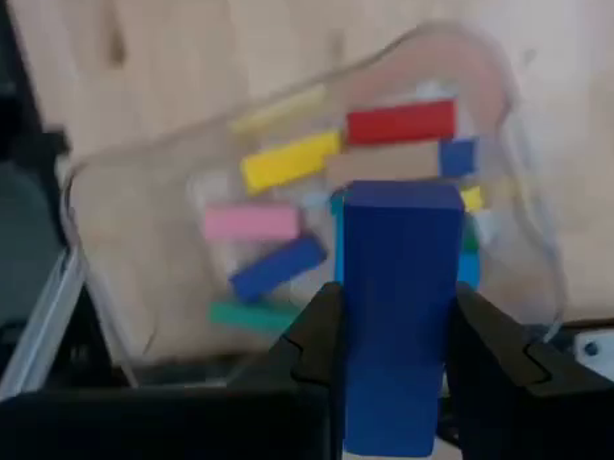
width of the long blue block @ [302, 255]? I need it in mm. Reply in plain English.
A grasp on the long blue block @ [302, 255] requires a jaw opening of about 24 mm.
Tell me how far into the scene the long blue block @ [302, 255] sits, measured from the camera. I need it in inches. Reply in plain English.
The camera is separated from the long blue block @ [302, 255] by 12.7 in.
